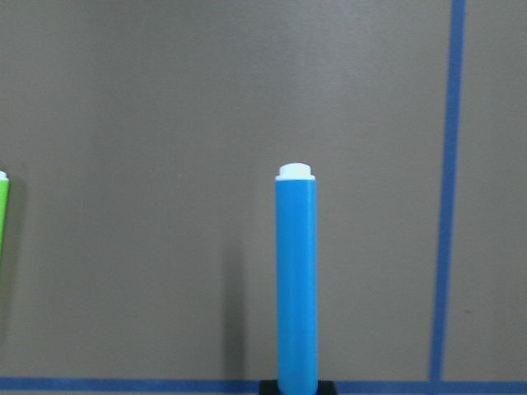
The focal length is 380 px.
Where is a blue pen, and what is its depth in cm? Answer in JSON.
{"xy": [295, 181], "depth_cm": 15.4}
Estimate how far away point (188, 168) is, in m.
0.272
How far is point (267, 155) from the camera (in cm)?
27.4
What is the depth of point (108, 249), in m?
0.270
